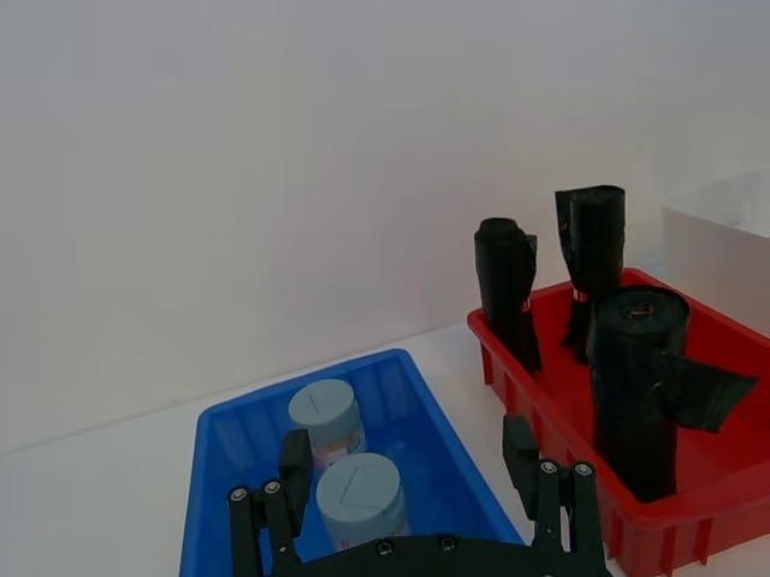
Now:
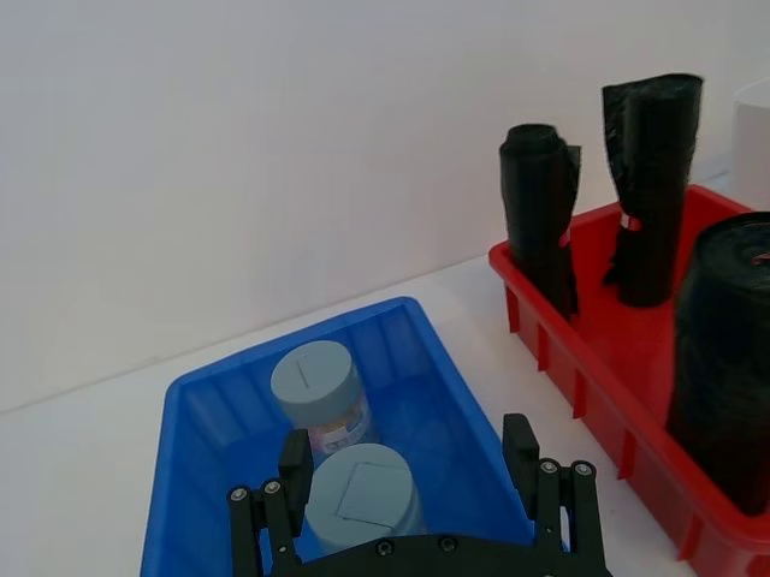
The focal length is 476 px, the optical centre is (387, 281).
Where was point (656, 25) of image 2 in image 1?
[600, 144]
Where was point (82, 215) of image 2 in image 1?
[135, 272]
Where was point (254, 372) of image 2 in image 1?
[271, 406]
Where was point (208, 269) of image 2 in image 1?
[232, 323]
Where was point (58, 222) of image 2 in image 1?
[115, 277]
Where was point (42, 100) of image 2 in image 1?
[122, 183]
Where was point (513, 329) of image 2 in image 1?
[487, 382]
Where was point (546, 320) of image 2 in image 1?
[509, 368]
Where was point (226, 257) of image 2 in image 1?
[248, 313]
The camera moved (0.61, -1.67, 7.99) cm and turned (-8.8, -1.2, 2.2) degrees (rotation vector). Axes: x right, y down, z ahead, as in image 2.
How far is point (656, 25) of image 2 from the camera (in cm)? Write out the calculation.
Same point in image 1: (600, 144)
Lens distortion: small
With the camera's turn undone = (600, 144) rotated by (8.8, 1.2, -2.2) degrees = (618, 50)
Disparity in x = 618 - 656 = -38 px
Pixels from centre = 618 - 387 = 231 px
Depth = (focal length · move right - pixels from centre · move ahead) / disparity = (476 · 0.61 - 231 · 7.99) / (-38) = (290.36 - 1845.69) / (-38) = -1555.33 / (-38) = 40.9 cm
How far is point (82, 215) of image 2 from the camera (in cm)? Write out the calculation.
Same point in image 1: (135, 272)
Lens distortion: small
With the camera's turn undone = (135, 272) rotated by (8.8, 1.2, -2.2) degrees = (143, 208)
Disparity in x = 143 - 82 = 61 px
Pixels from centre = 143 - 387 = -244 px
Depth = (focal length · move right - pixels from centre · move ahead) / disparity = (476 · 0.61 - (-244) · 7.99) / 61 = (290.36 - (-1949.56)) / 61 = 2239.92 / 61 = 36.7 cm
